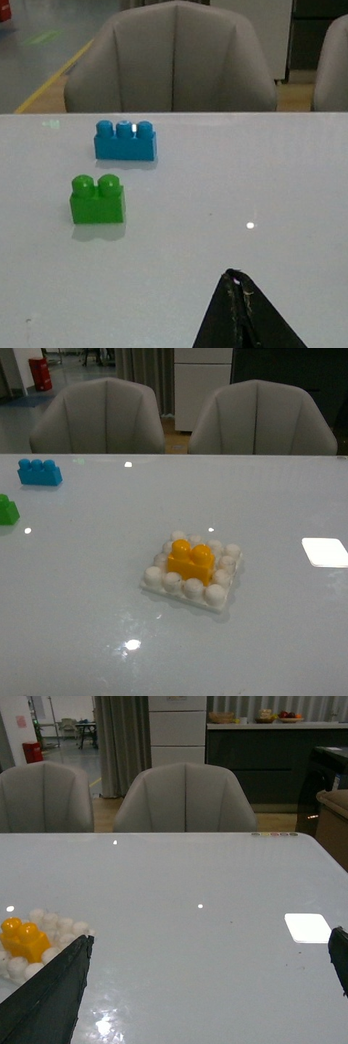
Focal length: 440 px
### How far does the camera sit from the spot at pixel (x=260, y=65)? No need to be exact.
Approximately 99 centimetres.

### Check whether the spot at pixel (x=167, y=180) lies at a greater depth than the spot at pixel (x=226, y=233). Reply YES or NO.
YES

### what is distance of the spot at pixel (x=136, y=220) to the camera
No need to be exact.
Maybe 57 centimetres.

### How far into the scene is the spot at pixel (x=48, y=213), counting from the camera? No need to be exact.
Close to 59 centimetres.

